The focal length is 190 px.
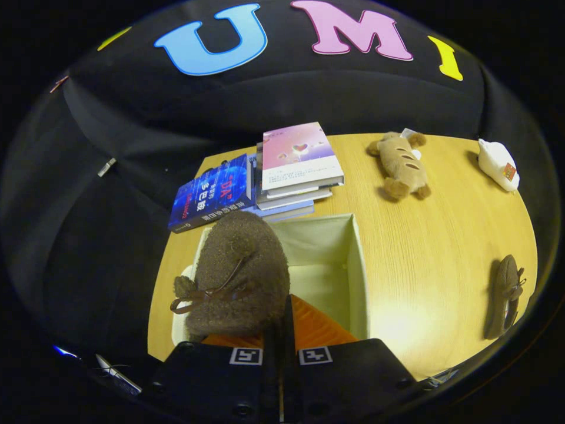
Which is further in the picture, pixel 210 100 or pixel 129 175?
pixel 129 175

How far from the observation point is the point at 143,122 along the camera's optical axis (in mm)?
546

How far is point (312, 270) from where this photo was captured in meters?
0.33

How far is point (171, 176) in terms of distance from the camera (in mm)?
820

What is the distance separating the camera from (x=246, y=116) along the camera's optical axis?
580mm

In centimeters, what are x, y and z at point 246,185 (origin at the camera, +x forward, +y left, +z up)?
(42.6, 8.1, 7.0)

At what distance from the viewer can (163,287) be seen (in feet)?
1.36

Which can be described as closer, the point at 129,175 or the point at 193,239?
the point at 193,239

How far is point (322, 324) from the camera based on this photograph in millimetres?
92

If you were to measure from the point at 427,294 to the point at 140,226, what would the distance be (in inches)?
41.17

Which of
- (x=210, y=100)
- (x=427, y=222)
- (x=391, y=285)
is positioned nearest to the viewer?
(x=391, y=285)

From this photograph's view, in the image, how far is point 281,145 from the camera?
44.0cm

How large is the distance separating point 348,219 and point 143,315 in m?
0.90

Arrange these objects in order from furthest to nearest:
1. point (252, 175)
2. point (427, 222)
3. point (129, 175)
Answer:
point (129, 175)
point (252, 175)
point (427, 222)

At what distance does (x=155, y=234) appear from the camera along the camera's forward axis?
2.604 ft

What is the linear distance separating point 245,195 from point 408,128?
664 mm

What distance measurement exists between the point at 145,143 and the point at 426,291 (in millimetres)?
1052

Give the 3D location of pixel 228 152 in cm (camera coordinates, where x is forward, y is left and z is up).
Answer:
(71.4, 21.2, 27.4)

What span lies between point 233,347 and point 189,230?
1.681 ft

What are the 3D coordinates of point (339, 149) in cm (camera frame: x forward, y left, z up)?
(53.7, -17.2, 21.8)

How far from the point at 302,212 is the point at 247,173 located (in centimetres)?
17.1

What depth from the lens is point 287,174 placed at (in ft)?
1.22

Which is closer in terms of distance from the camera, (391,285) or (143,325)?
(391,285)
